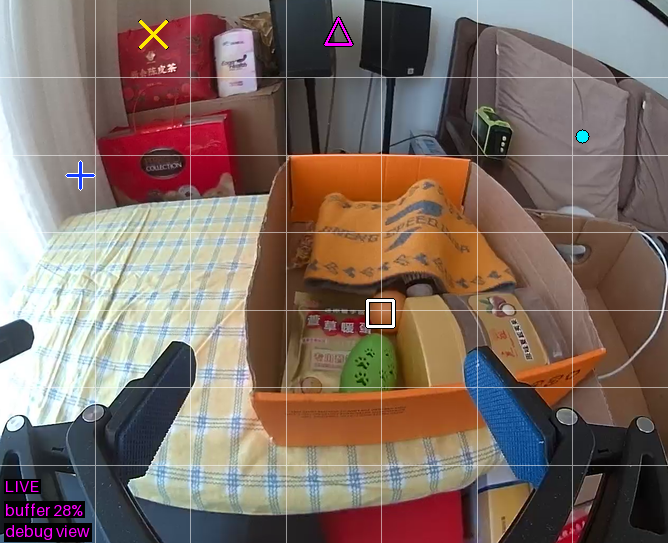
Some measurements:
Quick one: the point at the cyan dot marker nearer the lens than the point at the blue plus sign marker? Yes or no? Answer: no
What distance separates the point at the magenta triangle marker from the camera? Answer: ~82 centimeters
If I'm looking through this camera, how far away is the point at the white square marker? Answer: ~28 centimeters
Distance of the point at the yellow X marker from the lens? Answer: ~49 centimeters
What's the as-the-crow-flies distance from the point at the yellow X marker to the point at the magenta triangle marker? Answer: ~58 centimeters
